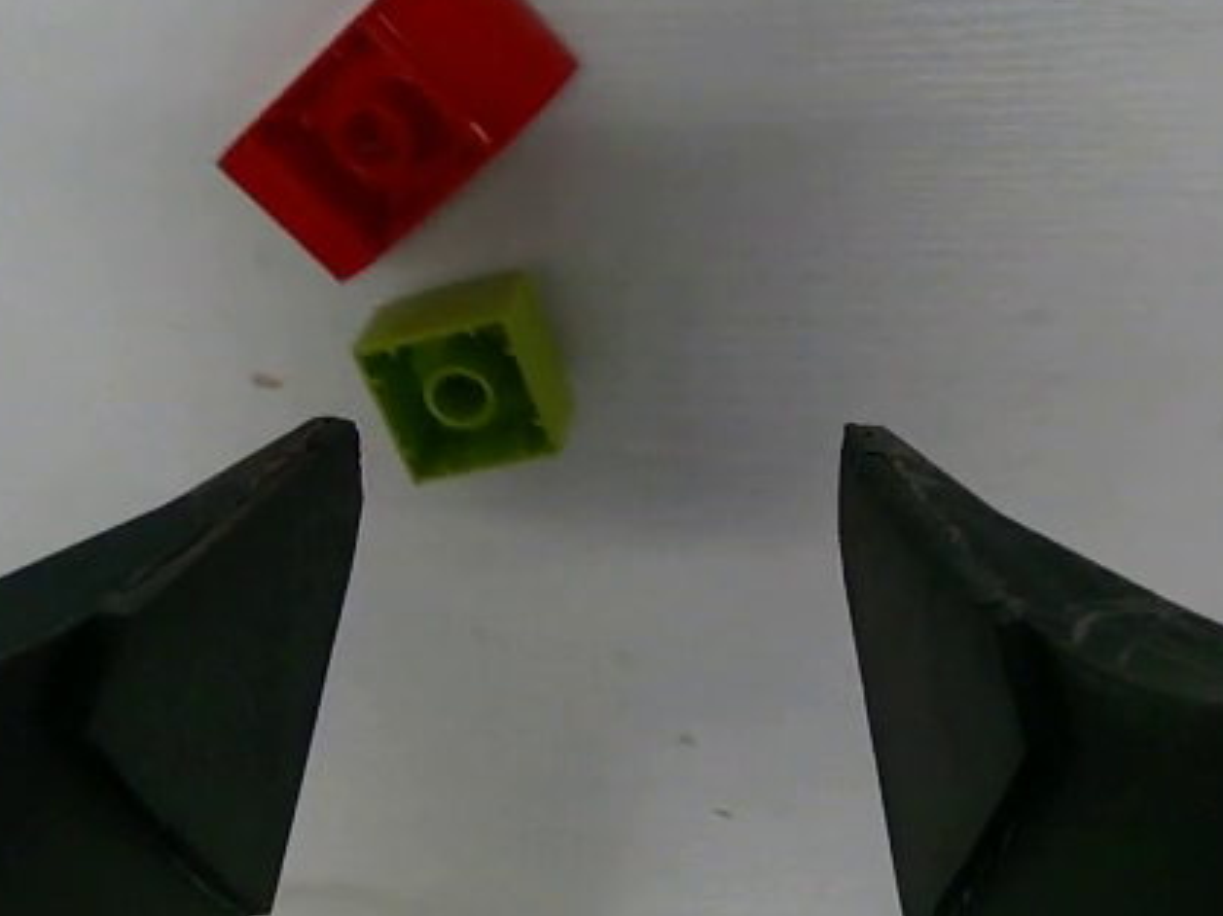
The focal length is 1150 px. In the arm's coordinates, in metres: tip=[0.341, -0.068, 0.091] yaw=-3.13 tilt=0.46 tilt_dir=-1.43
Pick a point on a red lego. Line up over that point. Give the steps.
Red lego: pixel (401, 100)
Where the gripper would land: (637, 236)
Gap right in the image ≈ -0.038 m
Gap up in the image ≈ 0.030 m
Image right, in the arm's axes = (cos(yaw), sin(yaw)) = (cos(-3.13), sin(-3.13)) = (-1.000, -0.012)
Image up, in the arm's axes = (-sin(yaw), cos(yaw)) = (0.012, -1.000)
Move = gap right × image right + gap up × image up = -0.038 × (-1.000, -0.012) + 0.030 × (0.012, -1.000) = (0.038, -0.030) m
Target = tip + move = (0.341, -0.068) + (0.038, -0.030) = (0.379, -0.098) m
Length of the move = √(0.038² + (-0.030)²) = 0.048 m
Lined up before the move (within 0.02 m)? 0.048 ≥ 0.02, so no
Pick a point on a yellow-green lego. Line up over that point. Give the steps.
Yellow-green lego: pixel (462, 377)
Where the gripper would land: (637, 236)
Gap right in the image ≈ -0.033 m
Gap up in the image ≈ -0.026 m
Image right, in the arm's axes = (cos(yaw), sin(yaw)) = (cos(-3.13), sin(-3.13)) = (-1.000, -0.012)
Image up, in the arm's axes = (-sin(yaw), cos(yaw)) = (0.012, -1.000)
Move = gap right × image right + gap up × image up = -0.033 × (-1.000, -0.012) + (-0.026) × (0.012, -1.000) = (0.033, 0.026) m
Target = tip + move = (0.341, -0.068) + (0.033, 0.026) = (0.374, -0.042) m
Length of the move = √(0.033² + 0.026²) = 0.042 m
Lined up before the move (within 0.02 m)? 0.042 ≥ 0.02, so no
